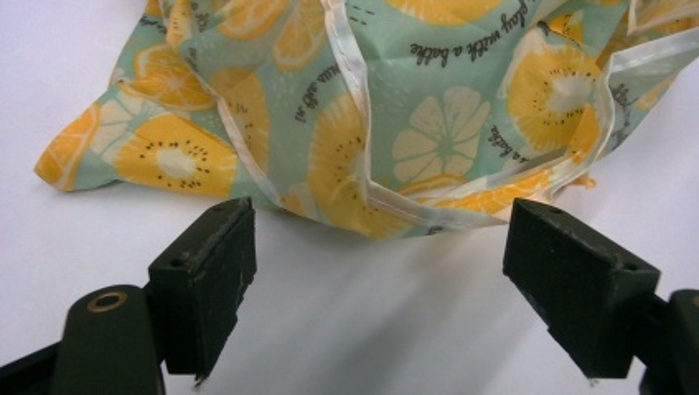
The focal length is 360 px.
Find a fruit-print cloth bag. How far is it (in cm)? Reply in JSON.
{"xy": [386, 114], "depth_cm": 11.4}
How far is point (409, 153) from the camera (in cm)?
12.6
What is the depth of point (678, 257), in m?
0.143
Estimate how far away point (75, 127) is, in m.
0.149
